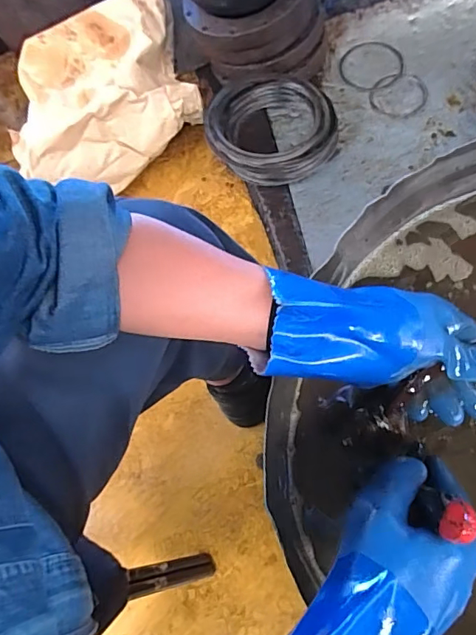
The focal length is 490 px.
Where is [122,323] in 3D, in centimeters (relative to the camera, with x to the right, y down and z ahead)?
(-7.6, 0.8, 36.8)

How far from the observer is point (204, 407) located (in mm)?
823

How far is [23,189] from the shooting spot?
0.318 meters

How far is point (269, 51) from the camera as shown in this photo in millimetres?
905

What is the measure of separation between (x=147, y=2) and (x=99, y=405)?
855 millimetres

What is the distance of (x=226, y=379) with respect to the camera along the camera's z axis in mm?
664

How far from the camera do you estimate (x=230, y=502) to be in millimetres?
749

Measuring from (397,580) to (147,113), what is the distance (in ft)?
2.933

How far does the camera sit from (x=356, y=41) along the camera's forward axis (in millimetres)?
1001

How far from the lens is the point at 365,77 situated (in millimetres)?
965

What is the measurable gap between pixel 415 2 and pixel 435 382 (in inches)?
36.58

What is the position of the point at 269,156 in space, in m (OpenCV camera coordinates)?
(0.065, -0.264, 0.844)

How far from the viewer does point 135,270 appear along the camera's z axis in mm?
342

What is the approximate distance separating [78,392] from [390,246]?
1.085ft

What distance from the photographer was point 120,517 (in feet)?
2.617

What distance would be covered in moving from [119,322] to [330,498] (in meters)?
0.335

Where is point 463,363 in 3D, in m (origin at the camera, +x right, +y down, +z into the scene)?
(0.181, 0.038, 0.358)

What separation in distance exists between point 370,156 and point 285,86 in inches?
7.97
